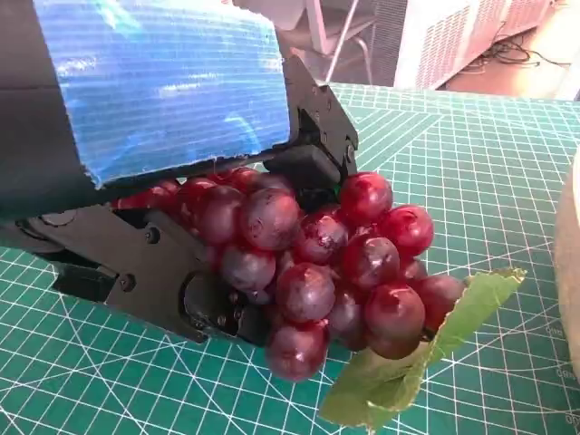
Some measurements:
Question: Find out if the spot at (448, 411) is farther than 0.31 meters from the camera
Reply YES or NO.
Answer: NO

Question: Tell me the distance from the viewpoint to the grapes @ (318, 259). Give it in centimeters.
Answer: It's about 10.5 centimeters away.

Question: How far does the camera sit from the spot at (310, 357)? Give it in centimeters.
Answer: The camera is 9.8 centimeters from the spot at (310, 357).

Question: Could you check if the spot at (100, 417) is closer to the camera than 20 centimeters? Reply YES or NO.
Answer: YES

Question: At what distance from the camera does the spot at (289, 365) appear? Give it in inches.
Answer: Close to 3.8 inches.

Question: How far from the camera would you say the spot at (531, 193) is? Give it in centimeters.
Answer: Looks like 21.7 centimeters.

